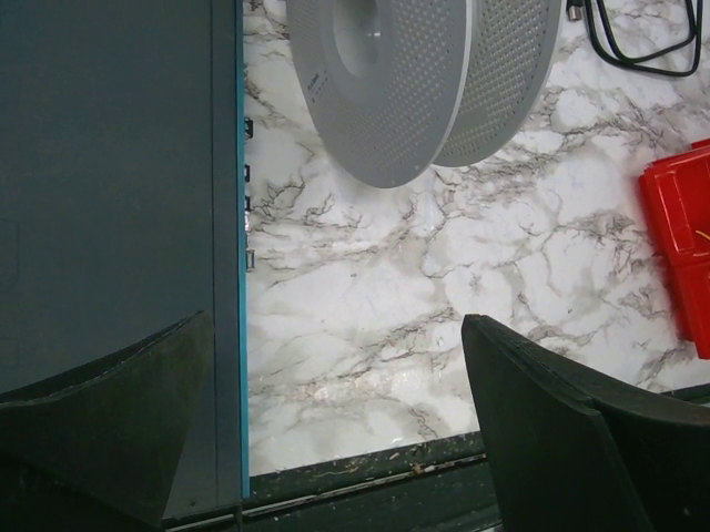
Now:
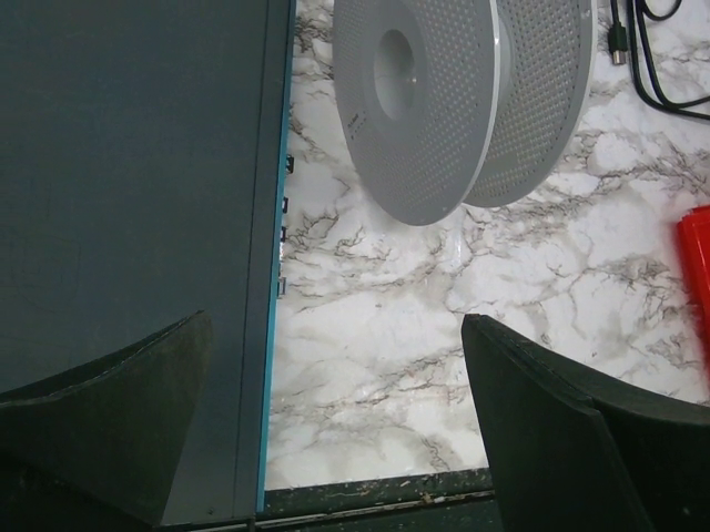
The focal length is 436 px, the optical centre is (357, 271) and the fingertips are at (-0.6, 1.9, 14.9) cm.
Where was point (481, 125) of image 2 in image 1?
[454, 73]
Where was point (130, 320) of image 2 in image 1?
[85, 307]
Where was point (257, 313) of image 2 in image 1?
[226, 291]
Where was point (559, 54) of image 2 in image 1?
out of view
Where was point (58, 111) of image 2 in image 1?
out of view
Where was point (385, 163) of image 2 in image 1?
[350, 122]
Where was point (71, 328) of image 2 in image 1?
[16, 318]
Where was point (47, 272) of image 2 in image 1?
out of view
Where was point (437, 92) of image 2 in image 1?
[404, 41]
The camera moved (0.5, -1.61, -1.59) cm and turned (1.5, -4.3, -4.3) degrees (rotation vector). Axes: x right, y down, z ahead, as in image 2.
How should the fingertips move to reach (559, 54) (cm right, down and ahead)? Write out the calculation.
Same point in image 1: out of view, so can't triangulate
Depth by eye ≈ 23.4 cm
Right of the camera ≈ 11.0 cm
Down from the camera ≈ -11.8 cm
Offset = (right, down, depth) - fingertips = (11.0, -11.8, 23.4) - (-0.6, 1.9, 14.9) = (11.6, -13.7, 8.5) cm
Between the fingers? no
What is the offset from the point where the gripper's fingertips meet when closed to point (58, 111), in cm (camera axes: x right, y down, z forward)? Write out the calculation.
Same point in image 1: out of view, so can't triangulate
Depth by eye ≈ 26.6 cm
Right of the camera ≈ -18.6 cm
Down from the camera ≈ -9.9 cm
Offset = (right, down, depth) - fingertips = (-18.6, -9.9, 26.6) - (-0.6, 1.9, 14.9) = (-18.0, -11.8, 11.7) cm
Between the fingers? no
